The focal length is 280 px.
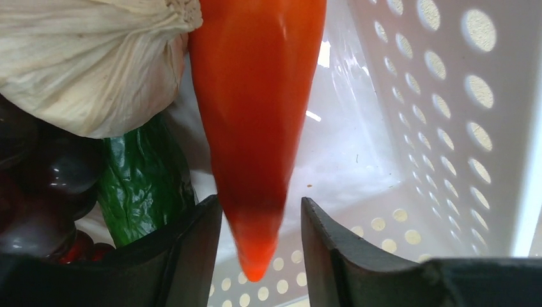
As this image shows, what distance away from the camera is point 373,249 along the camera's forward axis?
7.9 cm

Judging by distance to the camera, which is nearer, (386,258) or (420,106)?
(386,258)

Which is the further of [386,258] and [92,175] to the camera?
[92,175]

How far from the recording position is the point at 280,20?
0.07 metres

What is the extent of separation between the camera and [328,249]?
0.08 meters

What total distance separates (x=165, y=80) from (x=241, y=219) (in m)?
0.07

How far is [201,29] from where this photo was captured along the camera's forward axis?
68 mm

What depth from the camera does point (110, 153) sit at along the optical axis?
0.322ft

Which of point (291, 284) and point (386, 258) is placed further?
point (291, 284)

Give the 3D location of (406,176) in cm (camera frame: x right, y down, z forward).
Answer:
(8.4, 1.4, 17.5)

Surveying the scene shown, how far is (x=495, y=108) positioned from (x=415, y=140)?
0.216 ft

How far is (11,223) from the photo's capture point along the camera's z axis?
74 mm

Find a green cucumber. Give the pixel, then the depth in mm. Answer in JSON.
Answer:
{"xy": [140, 185], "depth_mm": 107}

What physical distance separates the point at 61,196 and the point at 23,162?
0.02 metres

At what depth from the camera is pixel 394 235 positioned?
0.553 feet

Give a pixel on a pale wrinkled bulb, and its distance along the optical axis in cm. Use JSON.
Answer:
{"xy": [83, 64], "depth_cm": 5.5}

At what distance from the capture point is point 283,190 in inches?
4.23

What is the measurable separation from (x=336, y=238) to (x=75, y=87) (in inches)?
3.13

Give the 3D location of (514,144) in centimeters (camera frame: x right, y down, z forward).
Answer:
(5.4, -0.2, 6.1)
